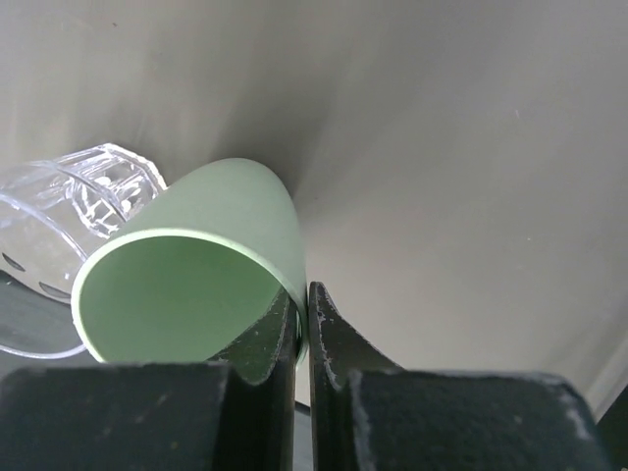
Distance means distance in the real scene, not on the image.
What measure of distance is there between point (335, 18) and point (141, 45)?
3.81 inches

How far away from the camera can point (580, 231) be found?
0.213 m

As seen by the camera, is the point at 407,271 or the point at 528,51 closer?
the point at 528,51

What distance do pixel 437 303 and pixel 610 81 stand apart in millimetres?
146

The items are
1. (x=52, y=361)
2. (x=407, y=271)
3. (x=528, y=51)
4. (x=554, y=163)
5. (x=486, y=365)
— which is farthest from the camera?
(x=52, y=361)

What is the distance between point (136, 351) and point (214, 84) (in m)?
0.133

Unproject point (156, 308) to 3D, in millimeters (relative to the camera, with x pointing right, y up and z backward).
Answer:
(-66, -29, -160)

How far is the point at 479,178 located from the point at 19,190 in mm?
274

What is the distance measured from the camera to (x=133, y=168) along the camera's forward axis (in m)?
0.220

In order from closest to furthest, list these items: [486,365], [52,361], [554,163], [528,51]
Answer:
[528,51], [554,163], [486,365], [52,361]

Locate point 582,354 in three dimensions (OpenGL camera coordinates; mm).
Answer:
(180, -78, -254)

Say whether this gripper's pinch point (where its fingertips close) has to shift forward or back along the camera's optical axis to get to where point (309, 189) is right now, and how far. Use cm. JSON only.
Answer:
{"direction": "forward", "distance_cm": 6.9}

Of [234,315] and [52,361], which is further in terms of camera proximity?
[52,361]

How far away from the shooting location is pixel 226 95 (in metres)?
0.197

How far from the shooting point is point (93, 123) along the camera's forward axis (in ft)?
0.694

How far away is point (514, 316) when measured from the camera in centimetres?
24.5

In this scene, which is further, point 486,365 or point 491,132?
point 486,365

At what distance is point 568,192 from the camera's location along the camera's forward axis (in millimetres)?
204

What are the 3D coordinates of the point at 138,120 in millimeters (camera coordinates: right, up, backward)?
(-95, 65, -208)

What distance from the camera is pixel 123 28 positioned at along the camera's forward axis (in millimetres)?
187

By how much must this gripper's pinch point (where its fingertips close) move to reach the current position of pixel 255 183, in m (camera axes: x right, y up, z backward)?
(-0.022, 0.044, -0.020)

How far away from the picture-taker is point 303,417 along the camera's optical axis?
4.17 inches

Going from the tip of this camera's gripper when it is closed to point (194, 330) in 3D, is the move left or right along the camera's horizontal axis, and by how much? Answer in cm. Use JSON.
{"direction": "left", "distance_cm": 4.9}

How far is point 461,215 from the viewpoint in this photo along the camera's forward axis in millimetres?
216

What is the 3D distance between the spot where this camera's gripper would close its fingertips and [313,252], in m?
0.089

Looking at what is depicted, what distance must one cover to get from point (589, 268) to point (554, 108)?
0.329ft

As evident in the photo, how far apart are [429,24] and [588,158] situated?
0.349 feet
